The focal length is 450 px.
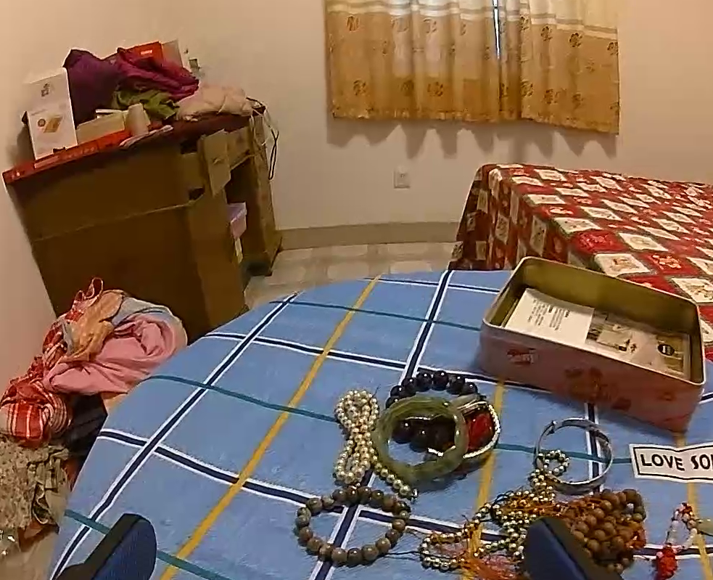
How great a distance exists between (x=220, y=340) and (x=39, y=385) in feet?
2.94

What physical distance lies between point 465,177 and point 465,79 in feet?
1.75

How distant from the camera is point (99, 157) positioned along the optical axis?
1053 mm

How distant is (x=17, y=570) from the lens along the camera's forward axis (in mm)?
696

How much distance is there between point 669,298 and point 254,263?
1.90m

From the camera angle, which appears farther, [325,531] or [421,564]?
[325,531]

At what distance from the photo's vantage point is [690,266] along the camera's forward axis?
59.3 centimetres

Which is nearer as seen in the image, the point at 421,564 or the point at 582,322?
the point at 421,564

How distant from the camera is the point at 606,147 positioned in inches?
83.60

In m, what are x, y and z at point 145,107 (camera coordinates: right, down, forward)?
(-0.681, -0.652, 1.299)

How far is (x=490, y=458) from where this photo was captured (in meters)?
0.28

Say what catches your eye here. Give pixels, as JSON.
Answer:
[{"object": "dark bead bracelet", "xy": [433, 382]}, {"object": "green bangle", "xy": [418, 435]}, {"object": "pearl strand", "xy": [357, 439]}, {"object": "gold bead strand", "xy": [469, 530]}, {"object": "grey bead bracelet", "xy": [353, 523]}]

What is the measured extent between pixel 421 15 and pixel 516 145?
2.715 feet

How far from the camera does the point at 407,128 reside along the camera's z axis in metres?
2.17

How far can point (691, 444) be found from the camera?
0.26m

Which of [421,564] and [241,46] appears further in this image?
[241,46]

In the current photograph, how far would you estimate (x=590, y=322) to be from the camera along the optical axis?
1.384 feet

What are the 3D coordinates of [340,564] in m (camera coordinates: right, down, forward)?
(-0.008, 0.149, 0.212)
